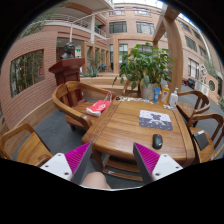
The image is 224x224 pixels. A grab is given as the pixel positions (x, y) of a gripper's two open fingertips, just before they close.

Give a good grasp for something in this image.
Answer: [[150, 140], [163, 143]]

